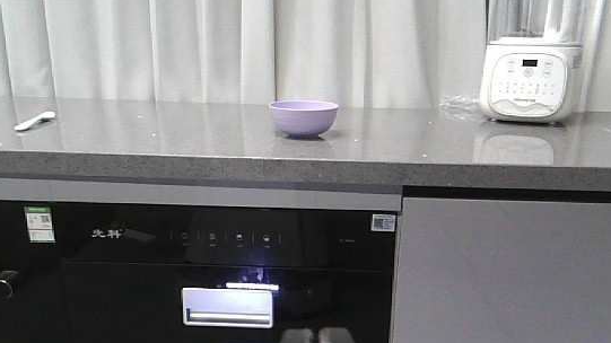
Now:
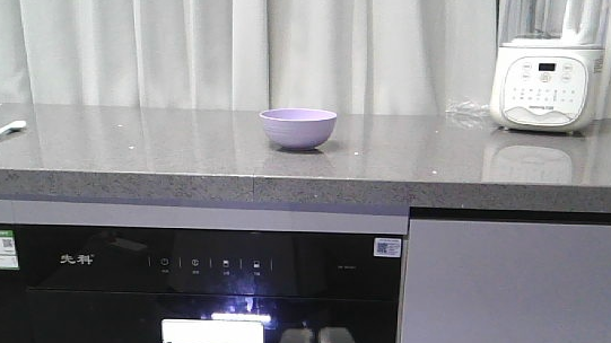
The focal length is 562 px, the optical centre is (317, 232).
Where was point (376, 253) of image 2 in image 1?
[373, 228]
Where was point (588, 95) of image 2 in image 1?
[568, 89]
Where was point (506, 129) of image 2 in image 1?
[494, 120]
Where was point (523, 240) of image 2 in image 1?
[503, 216]
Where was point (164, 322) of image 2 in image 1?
[184, 290]
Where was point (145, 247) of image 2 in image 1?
[167, 223]
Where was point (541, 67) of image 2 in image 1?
[524, 63]
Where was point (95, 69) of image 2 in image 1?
[113, 66]
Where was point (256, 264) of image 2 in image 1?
[266, 238]
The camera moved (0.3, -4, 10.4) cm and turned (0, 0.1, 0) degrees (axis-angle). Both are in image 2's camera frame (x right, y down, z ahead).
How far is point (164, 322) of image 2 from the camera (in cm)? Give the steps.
In image 1: (184, 290)
Lens distortion: small
With the camera's turn undone = (184, 290) rotated by (0, -0.1, 0) degrees = (183, 290)
Shift in y = 290 - 322 = -32 px
Pixels from centre = 290 - 232 = 58 px
Depth = (focal length * move down - pixels from centre * move ahead) / shift = (562 * (-4) - 58 * 10.4) / (-32) = (-2248 - 603.2) / (-32) = -2851.2 / (-32) = 89.1 cm
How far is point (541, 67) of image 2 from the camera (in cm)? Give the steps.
In image 1: (524, 63)
Lens distortion: small
With the camera's turn undone = (524, 63) rotated by (0, -0.1, 0) degrees = (523, 63)
Shift in x = 523 - 541 = -18 px
Pixels from centre = 523 - 317 = 206 px
Depth = (focal length * move right - pixels from centre * move ahead) / shift = (562 * 0.3 - 206 * 10.4) / (-18) = (168.6 - 2142.4) / (-18) = -1973.8 / (-18) = 109.7 cm
